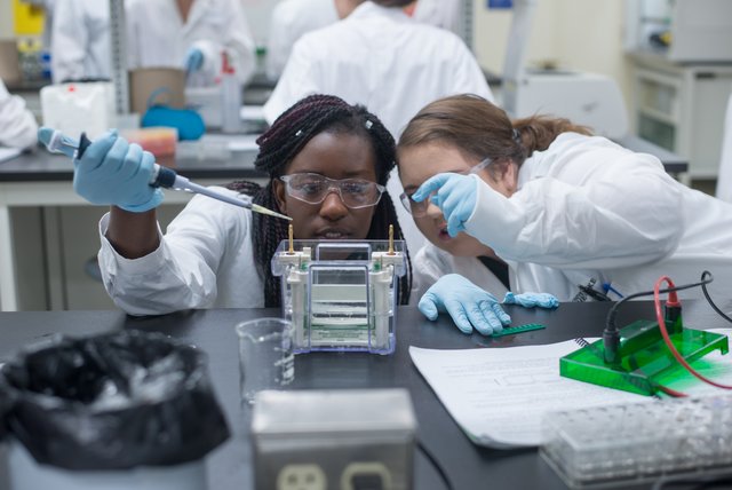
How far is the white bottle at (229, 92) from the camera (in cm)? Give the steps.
Opposite edges: (227, 54), (231, 133)
Physical size ≈ 29.8 cm
Size in the image = √((231 − 227)² + (133 − 54)²) = 79 px
Focal length ≈ 860 px
Depth = focal length × physical size / size in the image = 860 × 29.8 / 79 = 324.4 cm
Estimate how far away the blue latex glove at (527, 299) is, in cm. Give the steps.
Opposite edges: (503, 299), (559, 302)
Physical size ≈ 8.9 cm
Size in the image = √((559 − 503)² + (302 − 299)²) = 56 px
Depth = focal length × physical size / size in the image = 860 × 8.9 / 56 = 136.7 cm
